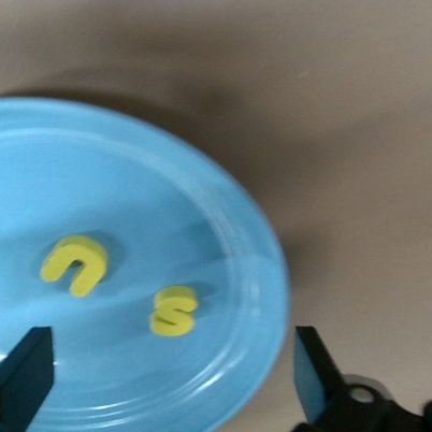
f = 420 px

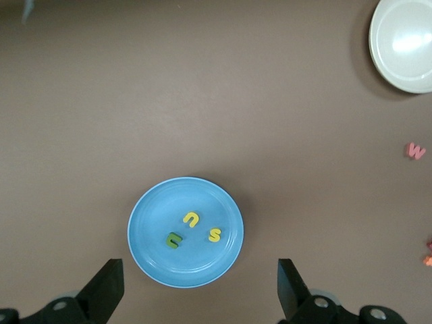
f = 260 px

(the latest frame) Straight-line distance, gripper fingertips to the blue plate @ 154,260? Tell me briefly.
Close to 33.2 centimeters.

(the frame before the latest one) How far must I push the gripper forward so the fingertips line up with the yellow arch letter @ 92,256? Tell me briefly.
About 1.6 centimeters, forward only.

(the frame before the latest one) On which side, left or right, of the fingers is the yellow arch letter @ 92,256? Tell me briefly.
Left!

